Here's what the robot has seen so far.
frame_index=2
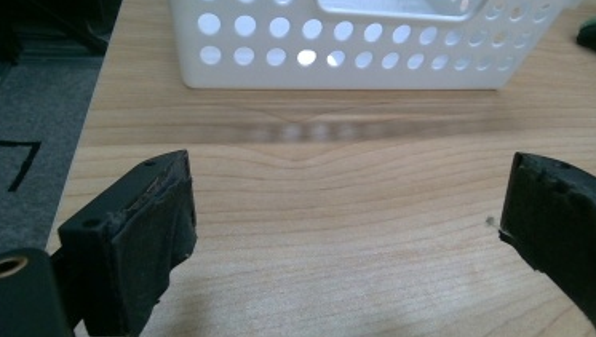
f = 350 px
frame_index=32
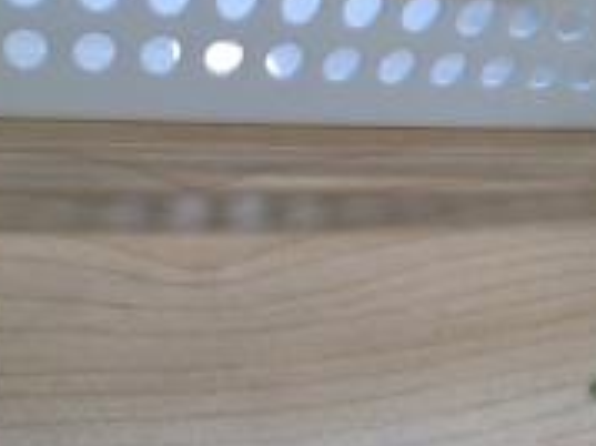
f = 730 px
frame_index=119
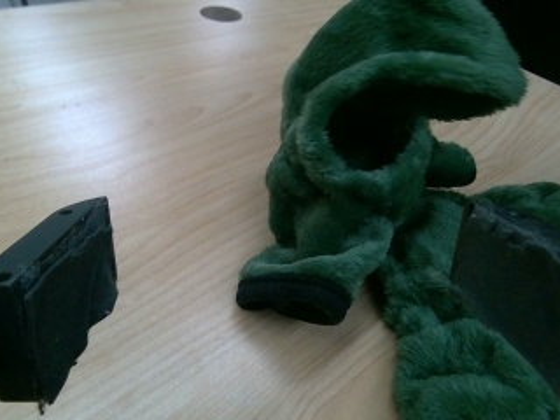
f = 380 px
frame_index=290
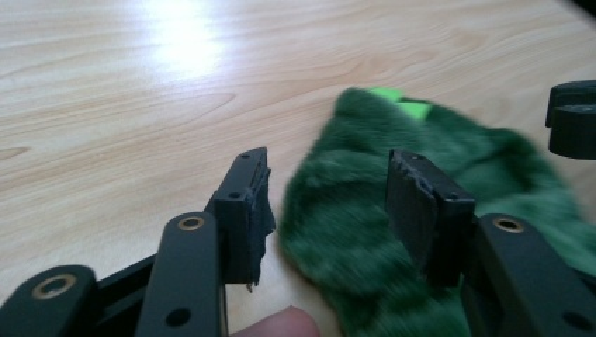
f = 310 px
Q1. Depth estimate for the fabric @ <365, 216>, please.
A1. 119 mm

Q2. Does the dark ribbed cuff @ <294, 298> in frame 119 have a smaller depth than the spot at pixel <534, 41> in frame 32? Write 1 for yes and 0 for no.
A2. 1

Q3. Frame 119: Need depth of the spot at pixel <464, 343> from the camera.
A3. 171 mm

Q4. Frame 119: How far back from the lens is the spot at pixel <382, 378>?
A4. 171 mm

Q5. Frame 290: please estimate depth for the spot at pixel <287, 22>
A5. 221 mm

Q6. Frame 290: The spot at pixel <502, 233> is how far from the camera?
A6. 64 mm

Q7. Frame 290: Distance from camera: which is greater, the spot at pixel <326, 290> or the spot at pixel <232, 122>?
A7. The spot at pixel <232, 122>

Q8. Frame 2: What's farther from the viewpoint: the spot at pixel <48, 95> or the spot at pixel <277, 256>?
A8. The spot at pixel <48, 95>

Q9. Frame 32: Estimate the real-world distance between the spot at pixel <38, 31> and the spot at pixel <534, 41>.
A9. 123 mm

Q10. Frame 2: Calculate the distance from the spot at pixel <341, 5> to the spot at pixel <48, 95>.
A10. 1054 mm

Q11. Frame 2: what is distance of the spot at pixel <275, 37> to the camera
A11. 156 mm

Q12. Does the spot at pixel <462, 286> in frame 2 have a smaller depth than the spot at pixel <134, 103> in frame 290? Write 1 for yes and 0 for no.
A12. 1

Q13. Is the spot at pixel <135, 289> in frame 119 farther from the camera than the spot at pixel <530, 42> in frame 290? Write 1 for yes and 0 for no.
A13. 0

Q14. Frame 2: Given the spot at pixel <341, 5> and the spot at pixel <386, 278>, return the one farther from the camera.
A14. The spot at pixel <341, 5>

